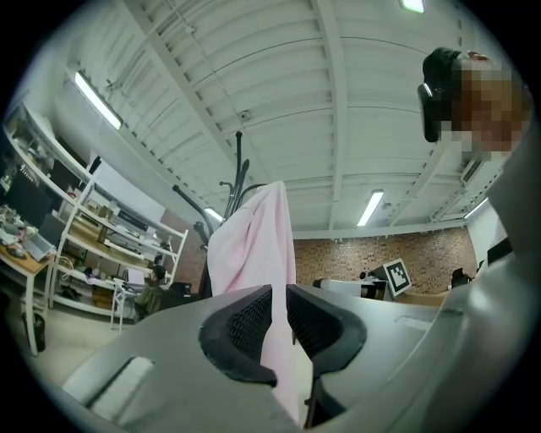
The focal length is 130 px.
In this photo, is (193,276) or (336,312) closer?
(336,312)

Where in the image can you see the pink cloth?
(254, 246)

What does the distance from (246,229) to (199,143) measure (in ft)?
6.837

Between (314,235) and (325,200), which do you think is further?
(314,235)

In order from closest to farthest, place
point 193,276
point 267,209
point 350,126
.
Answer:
1. point 267,209
2. point 350,126
3. point 193,276

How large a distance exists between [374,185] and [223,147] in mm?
2556

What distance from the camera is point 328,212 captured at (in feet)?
9.283

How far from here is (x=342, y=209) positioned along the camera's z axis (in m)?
2.652

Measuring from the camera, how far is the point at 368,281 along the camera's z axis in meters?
0.205

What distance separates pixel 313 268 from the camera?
2.864 metres

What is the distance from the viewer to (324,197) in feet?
8.029

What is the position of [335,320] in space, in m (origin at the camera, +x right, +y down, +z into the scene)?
(0.037, 0.063, 0.061)

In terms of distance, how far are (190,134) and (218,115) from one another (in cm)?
57.6

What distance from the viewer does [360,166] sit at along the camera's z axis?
1.658 meters

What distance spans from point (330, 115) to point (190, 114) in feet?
5.254

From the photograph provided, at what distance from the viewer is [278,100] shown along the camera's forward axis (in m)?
1.069

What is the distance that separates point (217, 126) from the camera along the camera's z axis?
1367 mm

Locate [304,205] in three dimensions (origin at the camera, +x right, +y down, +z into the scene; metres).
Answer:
(0.648, -0.266, 2.656)
